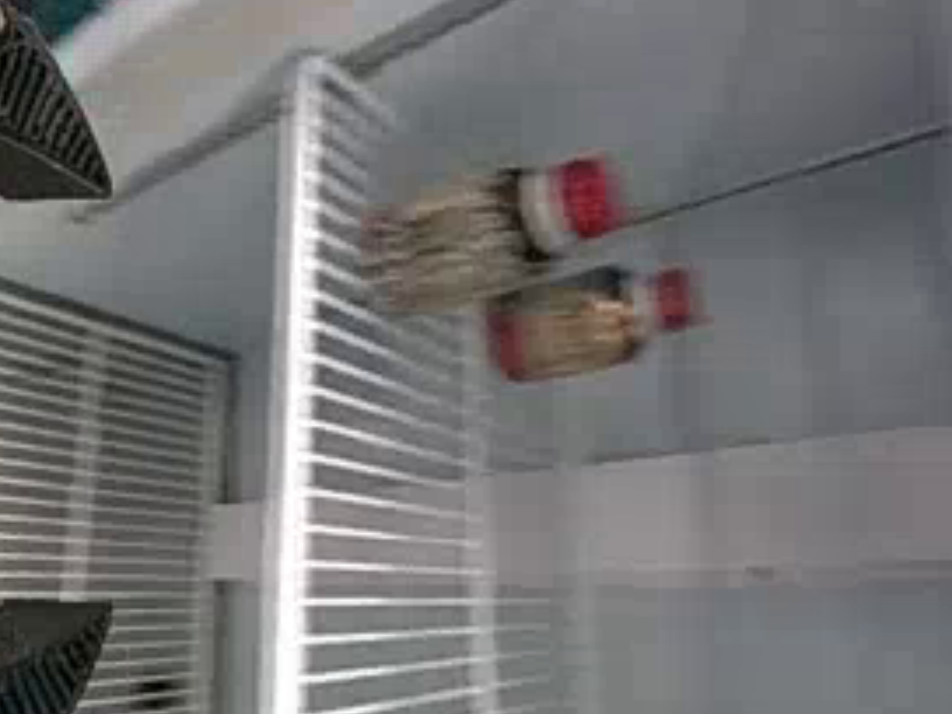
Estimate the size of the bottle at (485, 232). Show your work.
True size ≈ 13.3 cm
Edges: (365, 279), (609, 184)
Size in pixels = √((609 - 365)² + (279 - 184)²) = 262 px
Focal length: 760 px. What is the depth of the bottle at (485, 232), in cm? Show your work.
Distance = focal length × true size / size in pixels = 760 × 13.3 / 262 = 38.6 cm
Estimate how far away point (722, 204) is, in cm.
60.0
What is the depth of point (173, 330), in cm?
84.5
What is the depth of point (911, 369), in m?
0.510
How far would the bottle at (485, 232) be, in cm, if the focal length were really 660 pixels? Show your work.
Distance = focal length × true size / size in pixels = 660 × 13.3 / 262 = 33.5 cm
